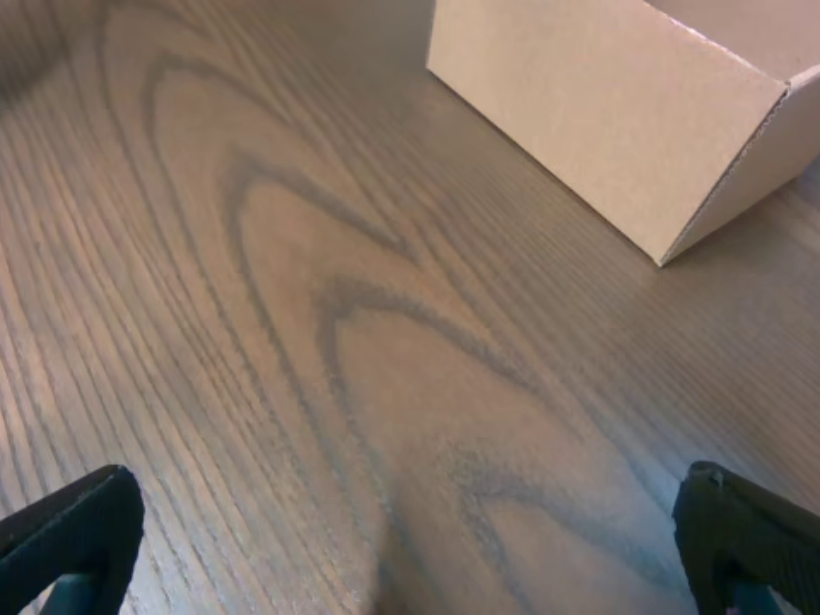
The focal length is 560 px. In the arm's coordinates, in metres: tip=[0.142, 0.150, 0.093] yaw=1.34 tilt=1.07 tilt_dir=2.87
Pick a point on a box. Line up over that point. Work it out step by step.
Box: at (673, 101)
Where the gripper would land: (379, 604)
Offset right in the image: about 0.113 m
Offset up in the image: about 0.174 m
Image right, in the arm's axes = (cos(yaw), sin(yaw)) = (cos(1.34), sin(1.34)) = (0.229, 0.973)
Image up, in the arm's axes = (-sin(yaw), cos(yaw)) = (-0.973, 0.229)
Move = offset right * image right + offset up * image up = 0.113 * (0.229, 0.973) + 0.174 * (-0.973, 0.229) = (-0.143, 0.150) m
Target = tip + move = (0.142, 0.150) + (-0.143, 0.150) = (-0.001, 0.300) m
Distance to move = sqrt((-0.143)^2 + 0.150^2) = 0.207 m
Lined up to begin with (within 0.02 m)? 0.207 >= 0.02, so no
